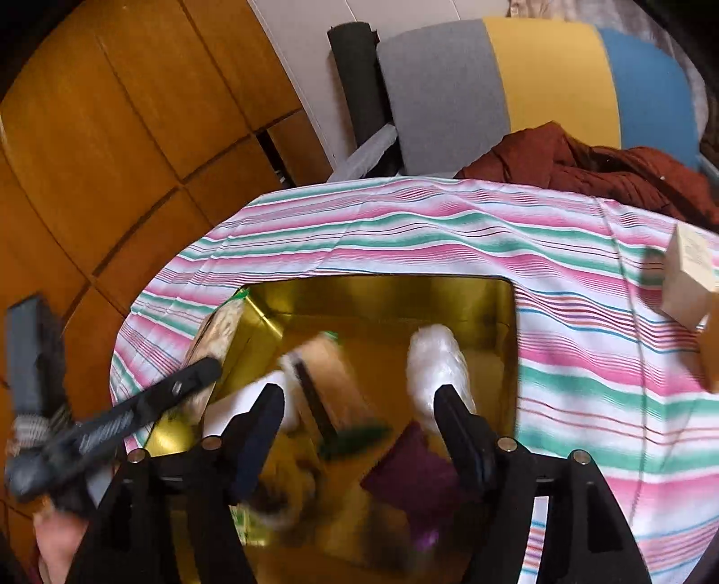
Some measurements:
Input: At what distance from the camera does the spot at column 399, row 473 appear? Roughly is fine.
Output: That's 13 cm.
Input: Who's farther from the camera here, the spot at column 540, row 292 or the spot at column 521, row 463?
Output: The spot at column 540, row 292 is farther.
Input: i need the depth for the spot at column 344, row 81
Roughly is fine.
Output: 75 cm or so.
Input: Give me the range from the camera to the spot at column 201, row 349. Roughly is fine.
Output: The camera is 17 cm from the spot at column 201, row 349.
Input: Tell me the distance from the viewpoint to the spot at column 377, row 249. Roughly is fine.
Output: I'd say 31 cm.
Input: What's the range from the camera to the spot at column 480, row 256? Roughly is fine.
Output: It's 24 cm away.
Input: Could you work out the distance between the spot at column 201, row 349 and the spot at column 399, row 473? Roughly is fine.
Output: That's roughly 15 cm.
